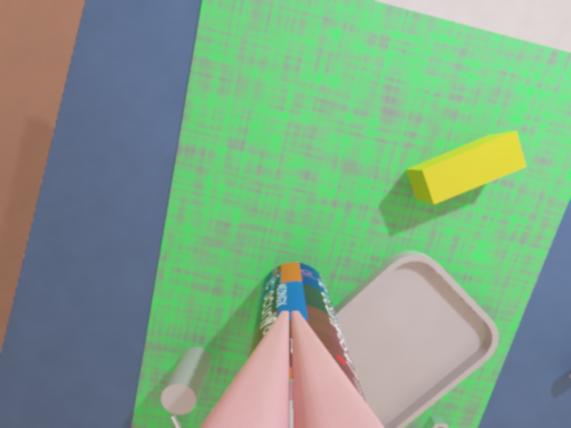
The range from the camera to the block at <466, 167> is 190 mm.
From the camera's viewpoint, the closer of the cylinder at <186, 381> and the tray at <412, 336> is the cylinder.
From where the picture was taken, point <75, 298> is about 236 mm away.
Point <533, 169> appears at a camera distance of 217 mm.
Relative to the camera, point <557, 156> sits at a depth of 215 mm.
